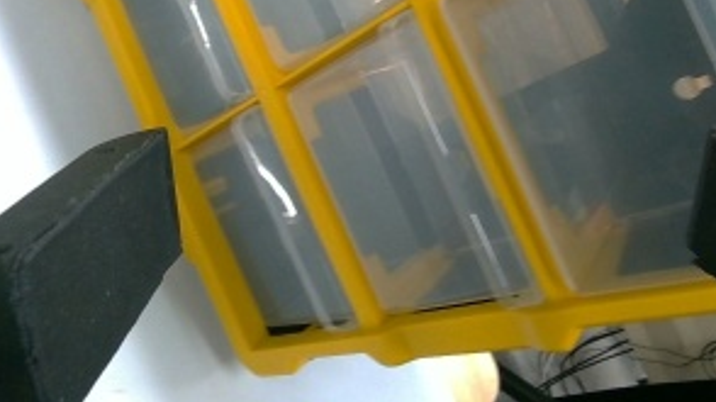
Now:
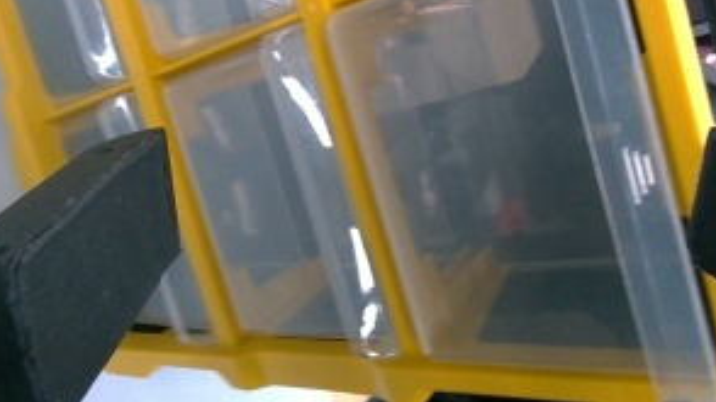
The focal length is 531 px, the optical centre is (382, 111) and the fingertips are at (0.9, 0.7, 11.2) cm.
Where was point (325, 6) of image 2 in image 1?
out of view
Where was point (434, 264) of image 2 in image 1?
[563, 215]
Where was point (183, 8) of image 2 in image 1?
[289, 29]
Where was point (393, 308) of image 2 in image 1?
[533, 259]
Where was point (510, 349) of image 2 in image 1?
[650, 276]
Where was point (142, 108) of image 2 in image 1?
[269, 118]
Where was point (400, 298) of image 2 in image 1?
[540, 249]
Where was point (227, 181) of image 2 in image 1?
[352, 177]
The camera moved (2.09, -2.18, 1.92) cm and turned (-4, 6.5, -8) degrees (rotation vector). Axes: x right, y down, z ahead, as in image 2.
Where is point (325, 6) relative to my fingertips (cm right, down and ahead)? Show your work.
Same point in image 1: out of view, so can't triangulate
Depth by eye ≈ 16.5 cm
Right of the camera = (x - centre x) · depth / focal length = (325 - 382) · 16.5 / 531 = -1.8 cm
Down from the camera = (y - centre y) · depth / focal length = (6 - 111) · 16.5 / 531 = -3.3 cm
From the fingertips = (right, down, depth) - fingertips = (-1.8, -3.3, 16.5) - (0.9, 0.7, 11.2) = (-2.7, -4.0, 5.3) cm
Would closing now pinch that exact spot? no
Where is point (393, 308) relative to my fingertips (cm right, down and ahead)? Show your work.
Same point in image 1: (533, 259)
Lens distortion: small
With the camera's turn undone = (533, 259) rotated by (4, -6.5, 8) degrees = (449, 231)
Parallax in y = 231 - 308 = -77 px
Pixels from centre = 231 - 111 = 120 px
Depth = (focal length · move down - pixels from centre · move ahead) / parallax = (531 · (-2.18) - 120 · 1.92) / (-77) = (-1157.58 - 230.4) / (-77) = -1387.98 / (-77) = 18.0 cm
Right of the camera = (x - centre x) · depth / focal length = (393 - 382) · 18.0 / 531 = 0.4 cm
Down from the camera = (y - centre y) · depth / focal length = (308 - 111) · 18.0 / 531 = 6.7 cm
From the fingertips = (right, down, depth) - fingertips = (0.4, 6.7, 18.0) - (0.9, 0.7, 11.2) = (-0.5, 6.0, 6.8) cm
Would closing now pinch that exact spot? no
